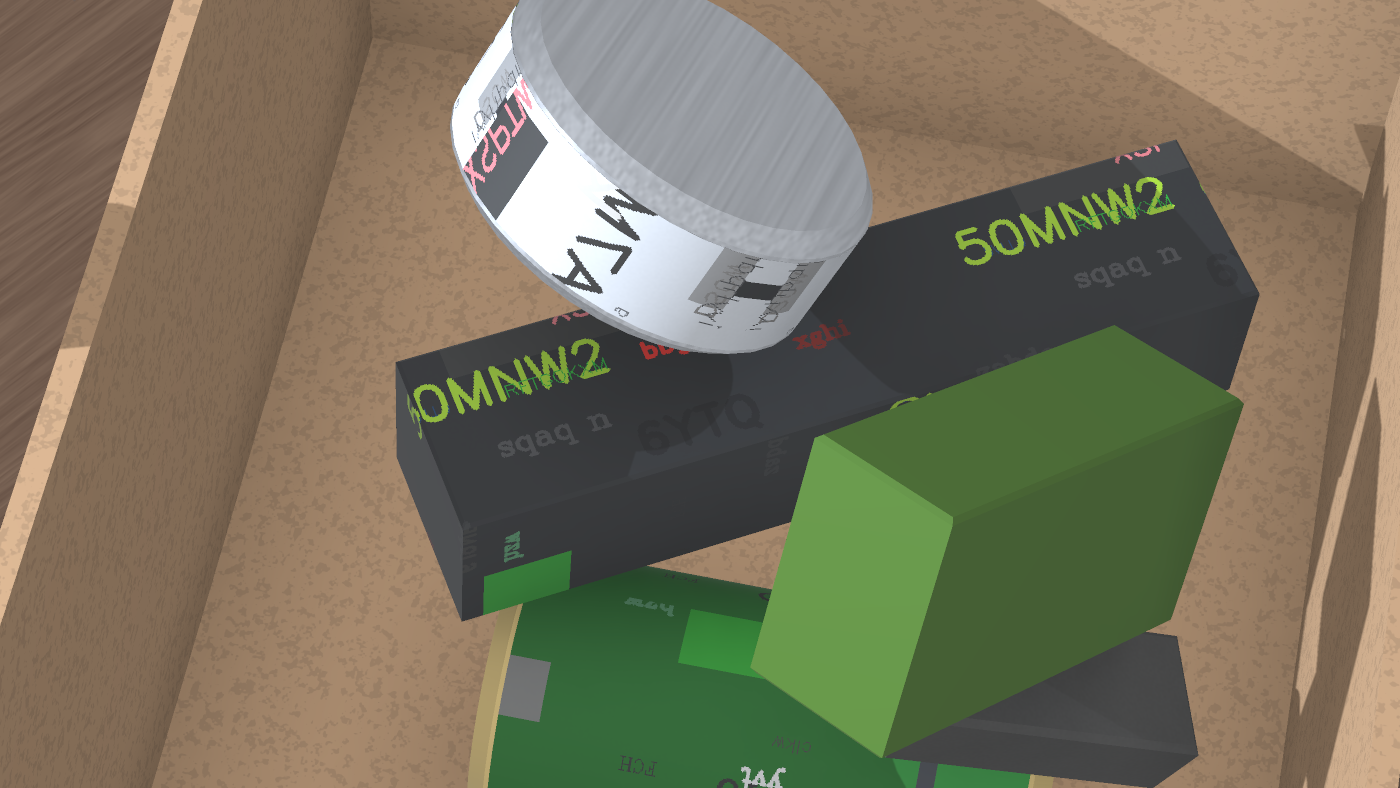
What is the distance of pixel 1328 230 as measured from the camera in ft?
3.183

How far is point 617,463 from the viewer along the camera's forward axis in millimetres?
813

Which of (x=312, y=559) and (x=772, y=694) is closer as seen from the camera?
(x=772, y=694)

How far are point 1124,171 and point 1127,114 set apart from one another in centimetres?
9.8

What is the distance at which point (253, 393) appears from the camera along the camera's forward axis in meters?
0.922

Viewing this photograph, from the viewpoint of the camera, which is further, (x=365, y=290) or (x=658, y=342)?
(x=365, y=290)

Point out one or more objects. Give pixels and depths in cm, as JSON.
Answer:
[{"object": "box", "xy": [731, 436], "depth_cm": 81.8}, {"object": "can", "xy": [662, 168], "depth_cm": 77.5}]

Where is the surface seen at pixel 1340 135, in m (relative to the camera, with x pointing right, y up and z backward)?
(0.153, 0.062, -0.946)

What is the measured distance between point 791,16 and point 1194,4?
99mm

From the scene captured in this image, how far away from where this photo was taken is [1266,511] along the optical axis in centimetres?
93.0

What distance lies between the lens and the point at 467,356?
82.5 cm

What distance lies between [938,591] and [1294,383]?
0.243 metres

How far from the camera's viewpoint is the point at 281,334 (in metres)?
0.943

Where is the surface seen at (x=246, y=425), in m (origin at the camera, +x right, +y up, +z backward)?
(-0.106, -0.007, -0.920)

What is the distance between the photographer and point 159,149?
2.554 ft

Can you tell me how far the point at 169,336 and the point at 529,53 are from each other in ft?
0.329

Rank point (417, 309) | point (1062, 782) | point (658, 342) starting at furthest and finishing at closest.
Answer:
point (417, 309), point (1062, 782), point (658, 342)

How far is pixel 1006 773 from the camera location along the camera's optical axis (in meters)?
0.824
